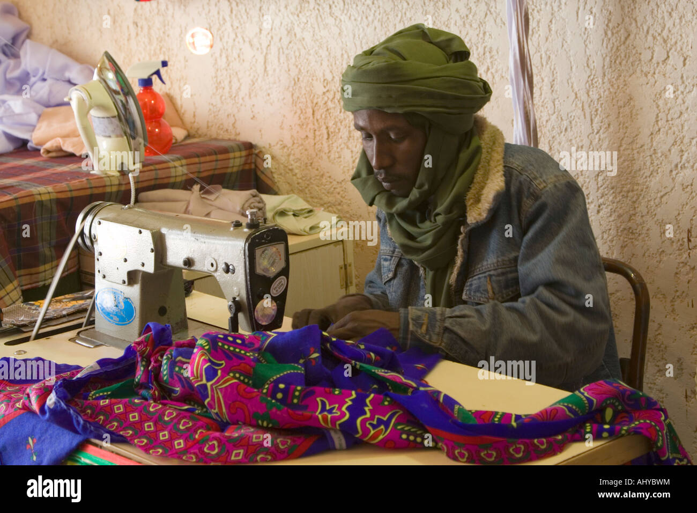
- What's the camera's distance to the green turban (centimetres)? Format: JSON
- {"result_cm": 215}
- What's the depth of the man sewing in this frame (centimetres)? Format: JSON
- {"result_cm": 215}
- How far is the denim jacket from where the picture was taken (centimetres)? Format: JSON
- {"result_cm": 214}
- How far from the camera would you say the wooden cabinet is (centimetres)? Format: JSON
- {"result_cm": 301}
